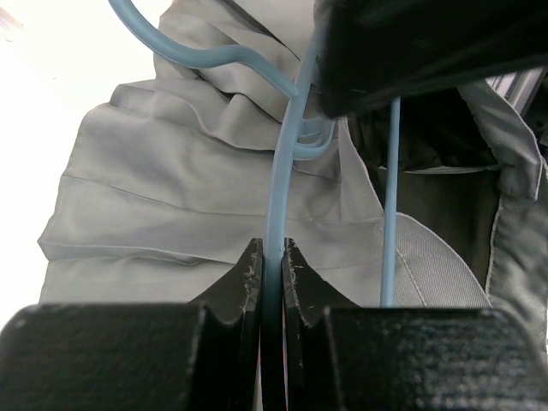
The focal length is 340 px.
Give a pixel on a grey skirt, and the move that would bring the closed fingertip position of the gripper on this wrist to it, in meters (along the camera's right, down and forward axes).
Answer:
(171, 171), offset (-0.092, -0.047, 0.154)

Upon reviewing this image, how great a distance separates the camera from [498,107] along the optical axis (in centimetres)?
27.6

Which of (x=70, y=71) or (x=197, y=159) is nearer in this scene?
(x=197, y=159)

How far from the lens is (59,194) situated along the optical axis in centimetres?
34.8

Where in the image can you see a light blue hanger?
(277, 171)

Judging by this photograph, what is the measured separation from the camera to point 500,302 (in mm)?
279

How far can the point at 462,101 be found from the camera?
30.4cm

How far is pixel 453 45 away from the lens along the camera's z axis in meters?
0.07

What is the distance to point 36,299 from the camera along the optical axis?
326 millimetres

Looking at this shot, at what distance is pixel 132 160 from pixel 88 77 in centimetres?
13.6

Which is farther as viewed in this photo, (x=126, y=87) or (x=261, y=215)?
(x=126, y=87)

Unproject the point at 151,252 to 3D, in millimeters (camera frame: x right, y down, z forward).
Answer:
(-114, 44, 306)

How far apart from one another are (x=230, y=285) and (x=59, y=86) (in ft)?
1.34

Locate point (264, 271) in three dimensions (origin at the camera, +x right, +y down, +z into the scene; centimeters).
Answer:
(-0.4, 2.4, 11.7)

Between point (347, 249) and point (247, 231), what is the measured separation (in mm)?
87

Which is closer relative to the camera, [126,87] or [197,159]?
[197,159]

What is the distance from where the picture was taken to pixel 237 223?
11.39 inches

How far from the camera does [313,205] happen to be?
0.29 metres

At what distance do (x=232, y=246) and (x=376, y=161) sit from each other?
15.5 cm
